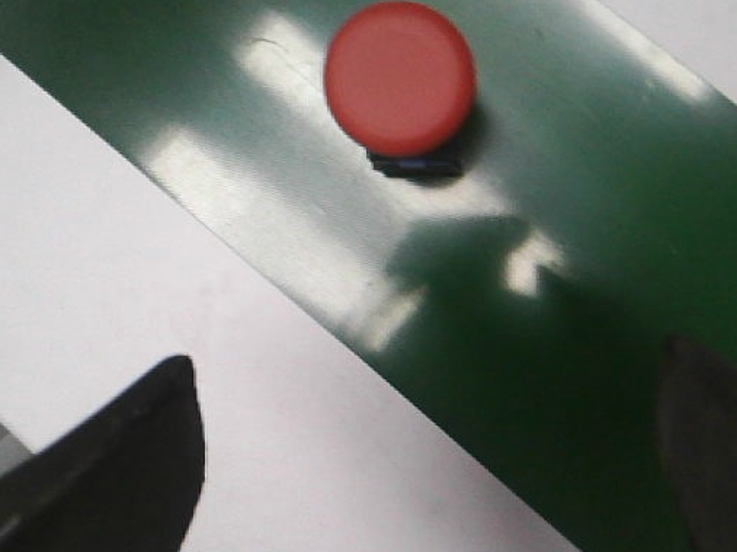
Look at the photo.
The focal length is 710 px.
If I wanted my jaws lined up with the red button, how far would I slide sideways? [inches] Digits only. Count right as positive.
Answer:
-0.3
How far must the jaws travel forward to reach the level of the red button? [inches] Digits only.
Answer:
2.9
